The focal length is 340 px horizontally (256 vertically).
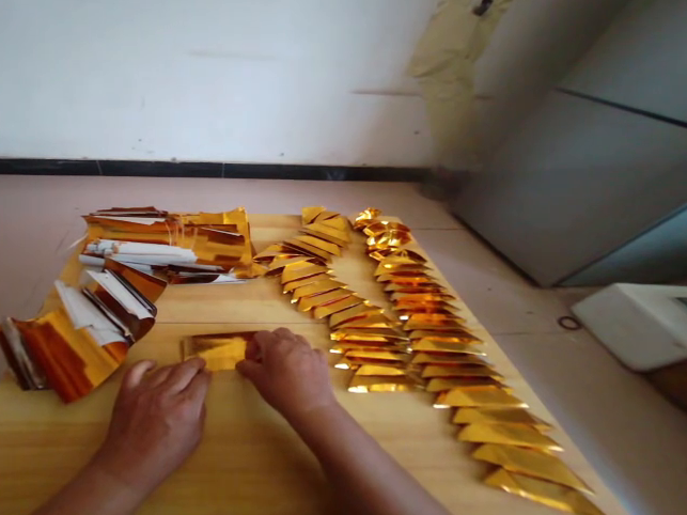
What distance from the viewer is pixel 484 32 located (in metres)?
1.256

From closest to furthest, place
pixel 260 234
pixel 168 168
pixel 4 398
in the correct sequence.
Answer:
1. pixel 4 398
2. pixel 260 234
3. pixel 168 168

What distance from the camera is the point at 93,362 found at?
1.061 ft

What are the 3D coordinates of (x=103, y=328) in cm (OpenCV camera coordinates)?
(-25.5, 10.7, 32.5)

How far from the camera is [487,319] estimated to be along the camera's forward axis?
53.74 inches

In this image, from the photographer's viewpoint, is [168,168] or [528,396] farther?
[168,168]

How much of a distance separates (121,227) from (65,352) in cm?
26.0

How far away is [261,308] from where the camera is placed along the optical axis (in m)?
0.475

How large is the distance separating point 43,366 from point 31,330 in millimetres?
62

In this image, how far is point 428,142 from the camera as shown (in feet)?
5.843

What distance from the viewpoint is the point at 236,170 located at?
158.5 cm

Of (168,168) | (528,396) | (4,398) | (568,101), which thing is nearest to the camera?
(4,398)

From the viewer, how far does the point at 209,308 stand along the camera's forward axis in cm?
45.0

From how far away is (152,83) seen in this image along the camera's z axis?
1.074 meters

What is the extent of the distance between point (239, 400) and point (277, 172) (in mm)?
1597

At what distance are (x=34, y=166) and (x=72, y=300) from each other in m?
1.521

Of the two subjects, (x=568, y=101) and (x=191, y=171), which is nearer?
(x=568, y=101)

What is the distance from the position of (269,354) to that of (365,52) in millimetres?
1531

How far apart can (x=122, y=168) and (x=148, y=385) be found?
1528 millimetres

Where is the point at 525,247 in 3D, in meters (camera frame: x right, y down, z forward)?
(0.627, -0.069, 1.515)

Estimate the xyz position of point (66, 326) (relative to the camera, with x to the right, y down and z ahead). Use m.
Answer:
(-0.319, 0.115, 0.339)

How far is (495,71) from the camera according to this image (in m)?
1.386

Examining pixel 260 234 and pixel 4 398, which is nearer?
pixel 4 398
